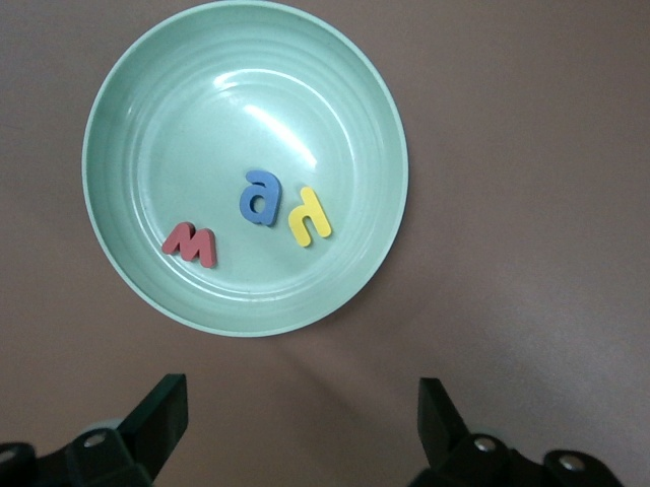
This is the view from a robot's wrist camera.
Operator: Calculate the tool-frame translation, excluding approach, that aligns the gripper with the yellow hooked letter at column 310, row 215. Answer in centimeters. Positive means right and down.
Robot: -0.1, -7.5
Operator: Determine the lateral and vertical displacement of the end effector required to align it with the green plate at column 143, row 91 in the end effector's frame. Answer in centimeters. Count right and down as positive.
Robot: -10.7, -15.4
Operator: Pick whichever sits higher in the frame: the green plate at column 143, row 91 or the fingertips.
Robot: The green plate at column 143, row 91.
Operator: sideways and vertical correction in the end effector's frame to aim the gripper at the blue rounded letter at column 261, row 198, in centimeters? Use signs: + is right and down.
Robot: -3.3, -8.6
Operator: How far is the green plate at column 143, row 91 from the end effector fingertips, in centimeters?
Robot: 21.1
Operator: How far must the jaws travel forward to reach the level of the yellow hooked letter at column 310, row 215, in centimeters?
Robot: 9.2
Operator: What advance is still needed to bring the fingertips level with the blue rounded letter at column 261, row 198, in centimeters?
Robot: 9.8
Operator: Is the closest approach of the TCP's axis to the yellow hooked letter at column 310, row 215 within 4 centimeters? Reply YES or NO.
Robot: NO.
